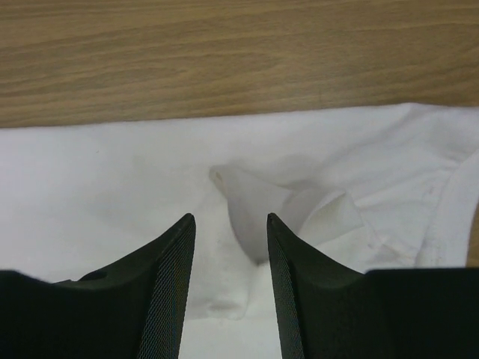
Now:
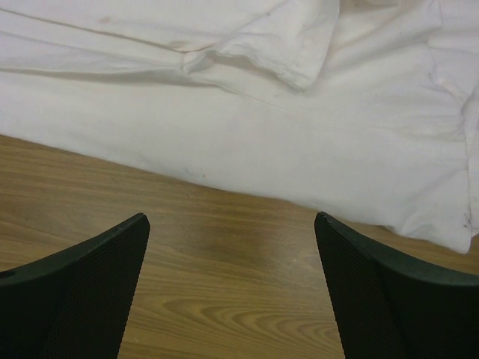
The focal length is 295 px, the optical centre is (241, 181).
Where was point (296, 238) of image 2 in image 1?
out of view
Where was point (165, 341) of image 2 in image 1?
out of view
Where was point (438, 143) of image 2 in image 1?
hidden
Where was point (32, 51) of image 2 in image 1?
out of view
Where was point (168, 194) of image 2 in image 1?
out of view
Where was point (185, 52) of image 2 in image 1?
hidden
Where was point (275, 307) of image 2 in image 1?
out of view
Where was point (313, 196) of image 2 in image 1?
out of view
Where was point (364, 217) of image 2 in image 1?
out of view
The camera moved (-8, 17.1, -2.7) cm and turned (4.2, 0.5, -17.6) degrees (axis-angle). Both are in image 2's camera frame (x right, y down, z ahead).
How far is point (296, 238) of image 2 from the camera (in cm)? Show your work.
In image 1: out of view, so can't triangulate
Depth ~ 26.3 cm
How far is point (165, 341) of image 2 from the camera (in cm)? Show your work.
In image 1: out of view, so can't triangulate
Depth ~ 27.6 cm
